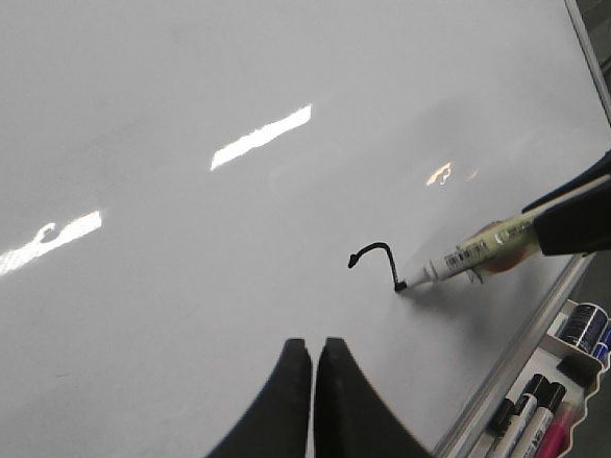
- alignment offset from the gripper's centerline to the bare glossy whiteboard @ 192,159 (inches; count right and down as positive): [-2.0, -0.9]
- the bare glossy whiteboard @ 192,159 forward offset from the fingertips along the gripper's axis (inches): 4.7
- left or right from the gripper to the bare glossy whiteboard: left
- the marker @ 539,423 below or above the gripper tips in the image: below
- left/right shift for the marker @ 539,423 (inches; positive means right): 8.4
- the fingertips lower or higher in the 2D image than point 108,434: higher
